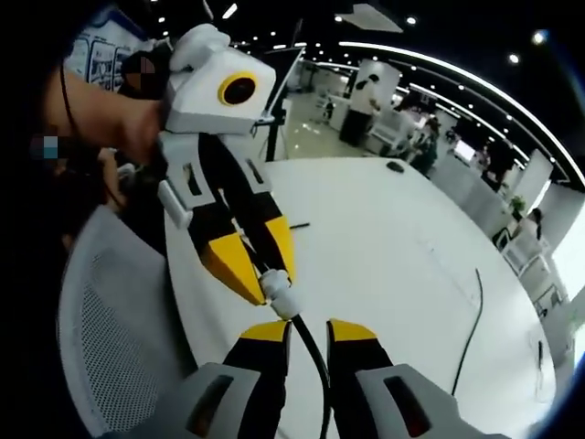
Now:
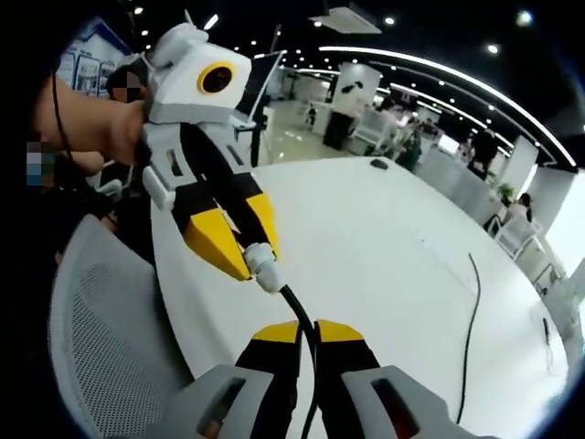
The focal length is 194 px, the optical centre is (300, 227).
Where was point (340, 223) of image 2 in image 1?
[352, 226]
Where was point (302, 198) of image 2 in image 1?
[316, 198]
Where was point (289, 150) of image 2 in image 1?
[305, 143]
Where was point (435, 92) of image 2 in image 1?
[454, 96]
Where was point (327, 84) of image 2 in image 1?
[346, 79]
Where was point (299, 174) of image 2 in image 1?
[315, 172]
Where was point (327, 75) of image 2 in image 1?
[346, 70]
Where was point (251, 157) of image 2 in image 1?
[268, 151]
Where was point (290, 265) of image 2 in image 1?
[300, 266]
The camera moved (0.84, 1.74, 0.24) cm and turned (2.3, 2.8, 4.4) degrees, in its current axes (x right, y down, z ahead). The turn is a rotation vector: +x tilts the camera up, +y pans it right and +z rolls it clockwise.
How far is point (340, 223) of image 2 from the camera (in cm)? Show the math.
Match in image 1: (352, 226)
Lens distortion: small
With the camera's turn undone = (352, 226) rotated by (-2.3, -2.8, -4.4) degrees = (342, 230)
Disparity in y = 230 - 223 = 7 px, too small to triangulate
Estimated depth: about 46.5 cm
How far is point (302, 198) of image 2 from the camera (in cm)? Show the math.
Match in image 1: (316, 198)
Lens distortion: small
With the camera's turn undone = (316, 198) rotated by (-2.3, -2.8, -4.4) degrees = (304, 205)
Disparity in y = 205 - 198 = 7 px, too small to triangulate
Estimated depth: about 51.4 cm
